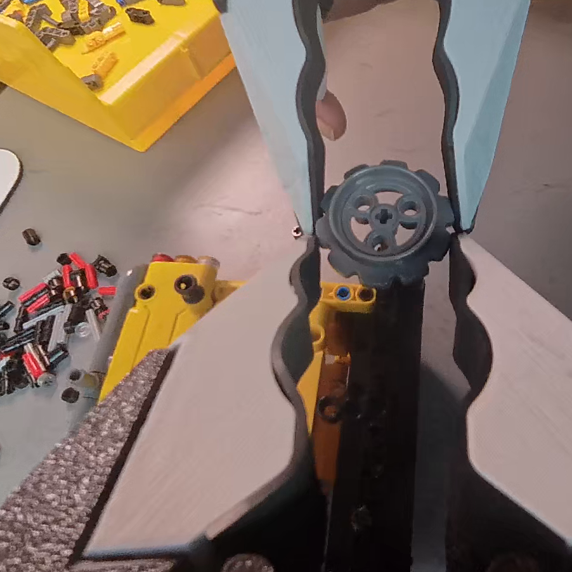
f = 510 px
<question>which of point x=115, y=312 and point x=432, y=405 does the camera see from farther away</question>
<answer>point x=432, y=405</answer>
<question>which of point x=311, y=165 and point x=238, y=314 does the camera see from farther away</question>
<answer>point x=311, y=165</answer>
<question>which of point x=281, y=326 and point x=212, y=81 does the camera see from farther away</question>
<answer>point x=212, y=81</answer>
<question>Where along the depth axis is point x=531, y=252, counting from the camera? Use cm.</question>
<answer>24.8 cm</answer>
<question>I want to know how far point x=311, y=165 is from point x=281, y=326. Use cm.</question>
<answer>6.2 cm</answer>
